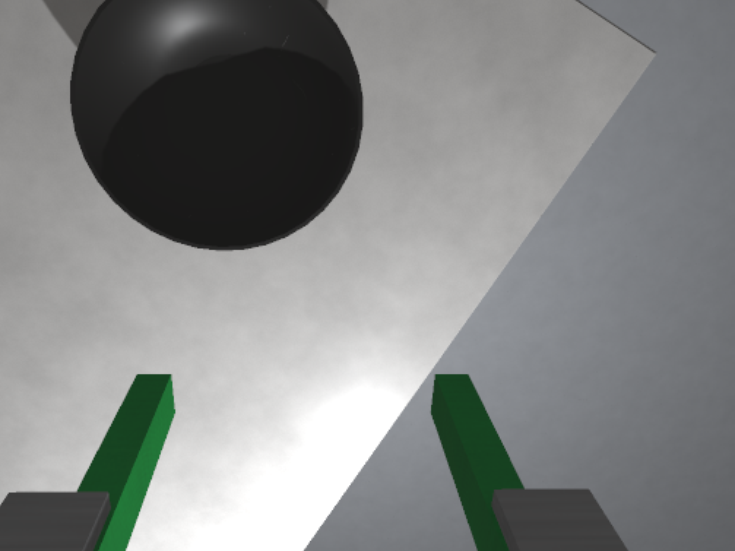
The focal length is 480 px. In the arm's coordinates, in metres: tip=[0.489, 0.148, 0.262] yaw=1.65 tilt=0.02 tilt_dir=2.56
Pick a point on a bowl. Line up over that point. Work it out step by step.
Bowl: at (216, 103)
Where the gripper would land: (301, 186)
Error right in the picture ~ -0.064 m
Error up in the picture ~ 0.060 m
Picture right, in the arm's axes = (cos(yaw), sin(yaw)) = (cos(1.65), sin(1.65)) = (-0.079, 0.997)
Picture up, in the arm's axes = (-sin(yaw), cos(yaw)) = (-0.997, -0.079)
Move = error right * picture right + error up * picture up = -0.064 * (-0.079, 0.997) + 0.060 * (-0.997, -0.079) = (-0.055, -0.069) m
Goal = tip + move = (0.489, 0.148) + (-0.055, -0.069) = (0.434, 0.079) m
Distance to move = sqrt((-0.055)**2 + (-0.069)**2) = 0.088 m
Lined up already (within 0.02 m)? 0.088 >= 0.02, so no
